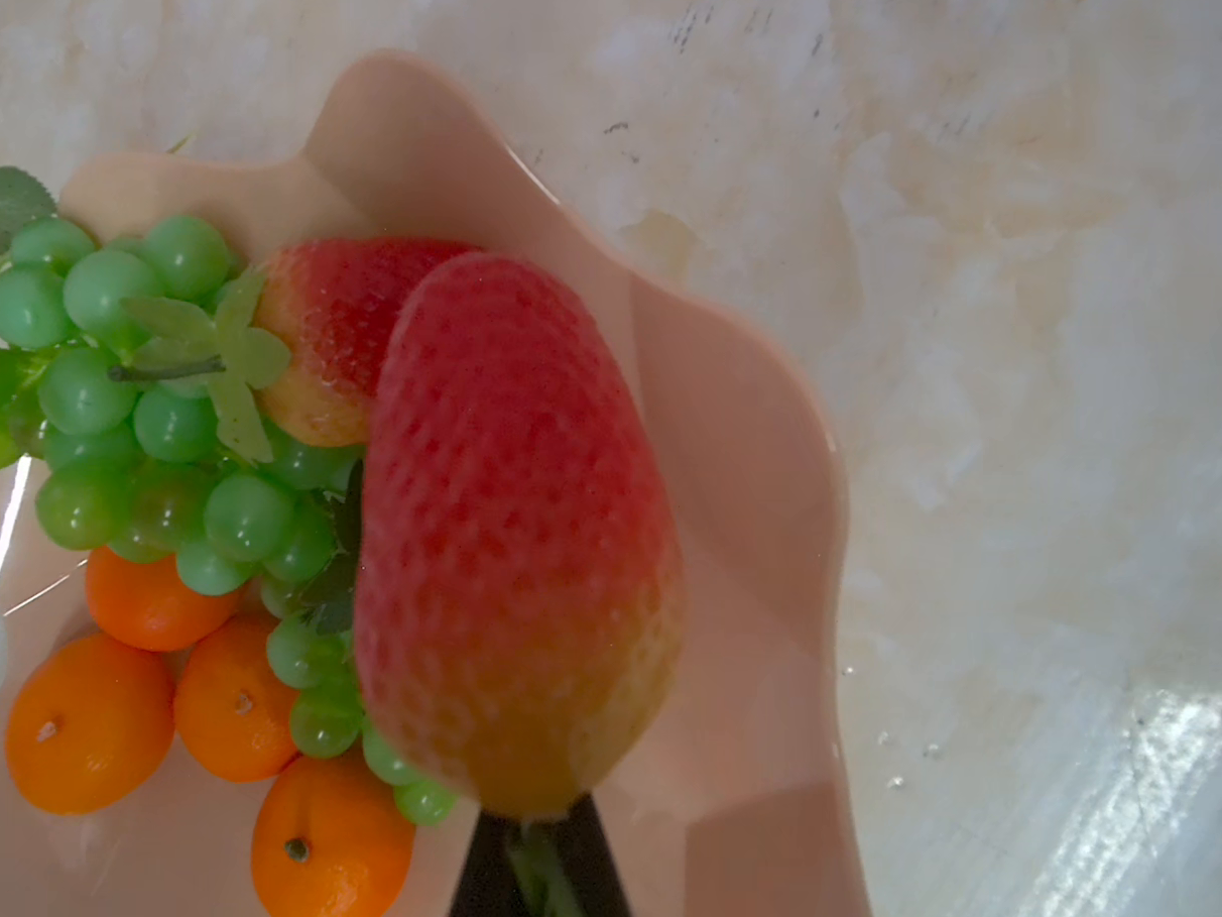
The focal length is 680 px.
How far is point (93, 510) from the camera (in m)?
0.15
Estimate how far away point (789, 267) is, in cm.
17.0
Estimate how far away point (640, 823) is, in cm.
15.7
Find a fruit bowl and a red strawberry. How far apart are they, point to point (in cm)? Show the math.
Fruit bowl: at (721, 806), depth ≈ 14.0 cm
Red strawberry: at (338, 285), depth ≈ 13.5 cm
Offset across the image ≈ 12.6 cm
Depth offset = 14.0 - 13.5 = 0.5 cm
Distance = √(offset across the image² + depth offset²) = √(12.6² + 0.5²) = 12.6 cm
